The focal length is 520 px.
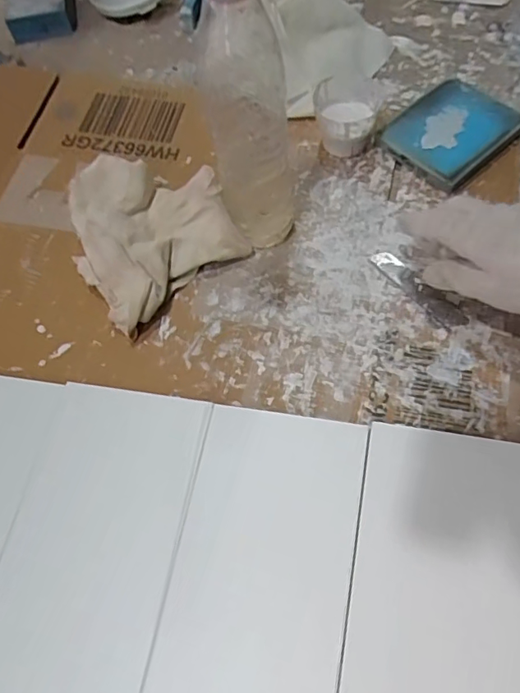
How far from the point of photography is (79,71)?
62.5 centimetres

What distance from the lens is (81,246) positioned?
50.1cm

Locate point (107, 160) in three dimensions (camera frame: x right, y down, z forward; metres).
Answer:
(-0.145, -0.176, 0.532)

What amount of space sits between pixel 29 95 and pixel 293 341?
0.425 m

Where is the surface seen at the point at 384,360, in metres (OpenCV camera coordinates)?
(0.102, 0.012, 0.421)

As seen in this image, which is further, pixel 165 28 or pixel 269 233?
pixel 165 28

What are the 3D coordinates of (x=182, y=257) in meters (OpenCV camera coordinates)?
(-0.067, -0.077, 0.473)

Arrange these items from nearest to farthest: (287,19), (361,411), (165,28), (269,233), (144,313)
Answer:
1. (361,411)
2. (144,313)
3. (269,233)
4. (287,19)
5. (165,28)

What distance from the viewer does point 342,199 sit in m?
0.507

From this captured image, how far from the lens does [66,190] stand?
1.751 ft

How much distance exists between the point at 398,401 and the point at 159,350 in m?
0.202

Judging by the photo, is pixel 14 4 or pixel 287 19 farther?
pixel 14 4

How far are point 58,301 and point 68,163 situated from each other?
0.165 meters

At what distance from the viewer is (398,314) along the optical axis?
441 mm

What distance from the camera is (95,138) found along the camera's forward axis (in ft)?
1.883

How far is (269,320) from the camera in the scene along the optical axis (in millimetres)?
450

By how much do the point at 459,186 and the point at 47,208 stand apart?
393mm

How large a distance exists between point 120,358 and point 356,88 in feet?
1.130

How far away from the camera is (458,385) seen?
0.403 metres

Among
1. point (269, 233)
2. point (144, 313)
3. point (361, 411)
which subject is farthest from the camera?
point (269, 233)

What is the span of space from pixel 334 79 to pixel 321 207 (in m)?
0.126

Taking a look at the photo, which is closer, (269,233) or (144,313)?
(144,313)

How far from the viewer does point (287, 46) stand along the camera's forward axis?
570 mm
